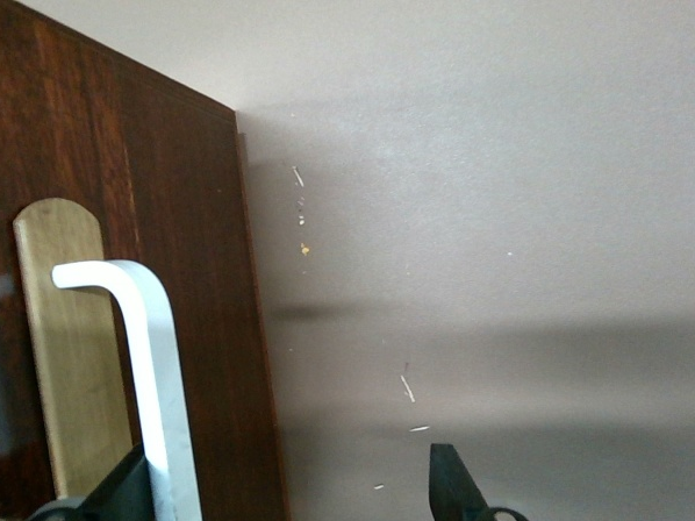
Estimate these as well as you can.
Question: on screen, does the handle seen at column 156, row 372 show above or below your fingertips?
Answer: above

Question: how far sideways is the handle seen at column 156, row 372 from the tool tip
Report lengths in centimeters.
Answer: left: 4.1cm

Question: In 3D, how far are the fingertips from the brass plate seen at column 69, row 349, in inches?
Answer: ~3.4in

